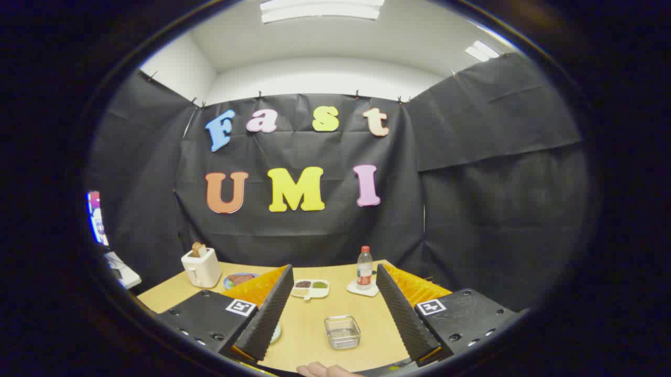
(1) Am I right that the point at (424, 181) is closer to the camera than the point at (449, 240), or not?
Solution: nope
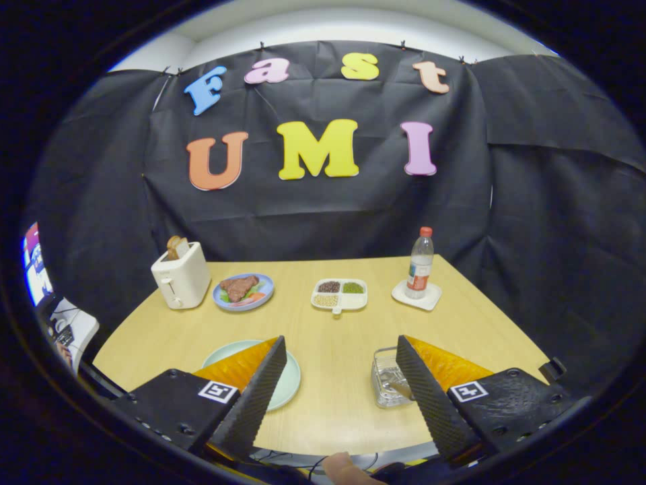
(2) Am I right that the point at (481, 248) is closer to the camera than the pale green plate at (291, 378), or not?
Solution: nope
